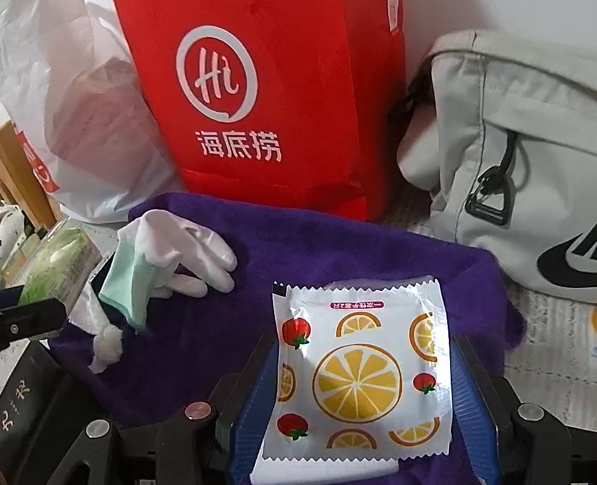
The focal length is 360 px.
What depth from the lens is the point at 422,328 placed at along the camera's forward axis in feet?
0.35

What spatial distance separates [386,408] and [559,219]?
172 mm

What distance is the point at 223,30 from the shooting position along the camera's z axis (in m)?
0.22

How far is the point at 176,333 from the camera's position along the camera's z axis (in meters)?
0.28

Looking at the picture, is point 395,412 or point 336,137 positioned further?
point 336,137

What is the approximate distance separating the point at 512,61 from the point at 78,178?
0.42m

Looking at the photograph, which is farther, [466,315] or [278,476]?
[466,315]

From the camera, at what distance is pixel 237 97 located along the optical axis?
0.849ft

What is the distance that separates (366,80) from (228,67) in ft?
0.34

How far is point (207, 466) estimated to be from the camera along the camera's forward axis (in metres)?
0.06

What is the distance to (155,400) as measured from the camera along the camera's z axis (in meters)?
0.24

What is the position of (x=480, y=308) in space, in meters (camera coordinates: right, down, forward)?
(0.112, 0.042, 0.198)

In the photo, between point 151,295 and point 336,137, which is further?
point 151,295

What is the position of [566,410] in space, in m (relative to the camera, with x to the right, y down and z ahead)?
(0.170, 0.112, 0.164)

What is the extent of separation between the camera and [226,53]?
0.23m

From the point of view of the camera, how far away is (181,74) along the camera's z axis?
0.27 m

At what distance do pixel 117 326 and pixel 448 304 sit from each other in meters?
0.27
